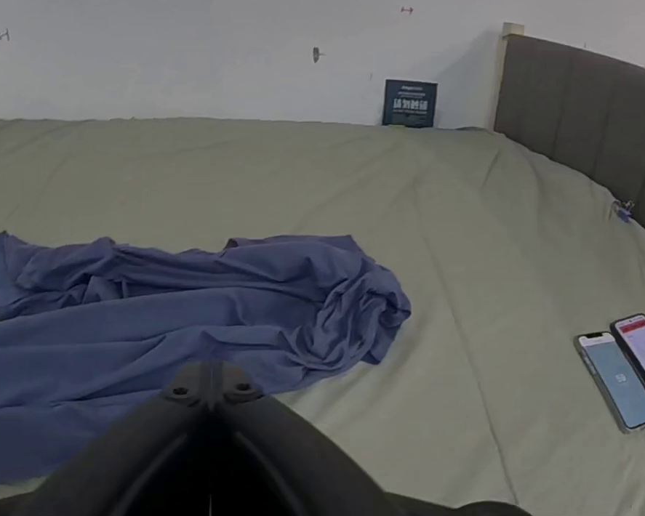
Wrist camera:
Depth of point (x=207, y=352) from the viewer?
~36.6 cm
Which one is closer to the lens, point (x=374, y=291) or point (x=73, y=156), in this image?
point (x=374, y=291)
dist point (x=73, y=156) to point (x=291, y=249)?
~59.3 cm
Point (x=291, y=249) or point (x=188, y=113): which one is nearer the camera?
point (x=291, y=249)
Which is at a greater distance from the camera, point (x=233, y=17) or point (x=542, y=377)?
point (x=233, y=17)
